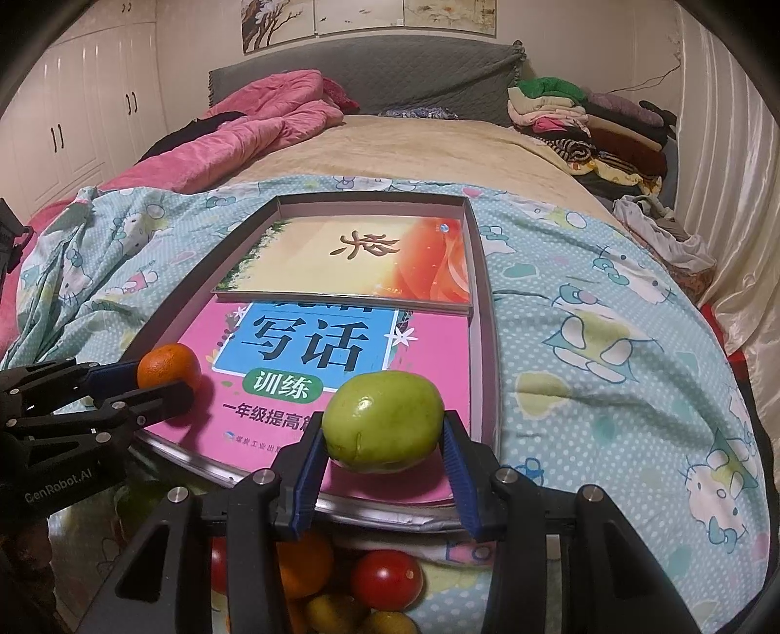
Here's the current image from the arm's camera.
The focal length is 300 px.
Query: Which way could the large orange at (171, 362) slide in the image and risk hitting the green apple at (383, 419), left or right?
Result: right
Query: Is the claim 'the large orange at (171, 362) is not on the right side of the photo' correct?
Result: yes
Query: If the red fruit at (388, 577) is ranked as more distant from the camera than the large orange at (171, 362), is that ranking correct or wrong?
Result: wrong
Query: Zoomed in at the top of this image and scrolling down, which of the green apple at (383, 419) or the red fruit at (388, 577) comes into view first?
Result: the green apple
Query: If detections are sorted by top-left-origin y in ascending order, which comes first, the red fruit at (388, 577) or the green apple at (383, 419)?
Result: the green apple
